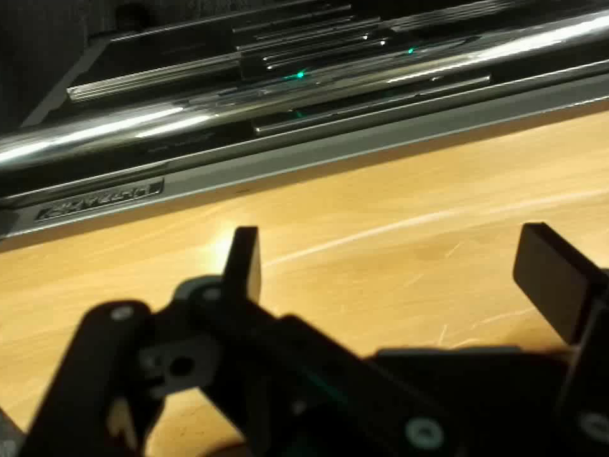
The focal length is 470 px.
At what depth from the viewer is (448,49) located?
327mm

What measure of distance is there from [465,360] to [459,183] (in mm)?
270

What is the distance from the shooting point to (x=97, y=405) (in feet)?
0.262

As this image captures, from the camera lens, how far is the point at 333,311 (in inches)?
15.40

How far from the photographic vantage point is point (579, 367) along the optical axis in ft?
0.258

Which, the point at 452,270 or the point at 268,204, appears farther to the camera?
the point at 452,270

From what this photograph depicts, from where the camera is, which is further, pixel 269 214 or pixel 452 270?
pixel 452 270

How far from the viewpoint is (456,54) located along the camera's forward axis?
32.8cm

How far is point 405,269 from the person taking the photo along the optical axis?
37.8 cm

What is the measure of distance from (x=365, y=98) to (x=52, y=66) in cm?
102.7

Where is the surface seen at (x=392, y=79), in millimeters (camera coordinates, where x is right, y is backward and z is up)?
(64, -333, 107)

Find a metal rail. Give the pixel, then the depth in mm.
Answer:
(197, 120), 325 mm

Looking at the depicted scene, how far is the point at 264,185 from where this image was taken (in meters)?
0.319

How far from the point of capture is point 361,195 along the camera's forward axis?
334 mm

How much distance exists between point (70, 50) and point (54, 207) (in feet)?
3.075

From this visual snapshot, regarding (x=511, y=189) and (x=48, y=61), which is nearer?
(x=511, y=189)

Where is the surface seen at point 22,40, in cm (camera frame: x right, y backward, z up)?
(-63.0, -106.7, 42.0)

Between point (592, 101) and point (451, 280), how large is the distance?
17.0 centimetres
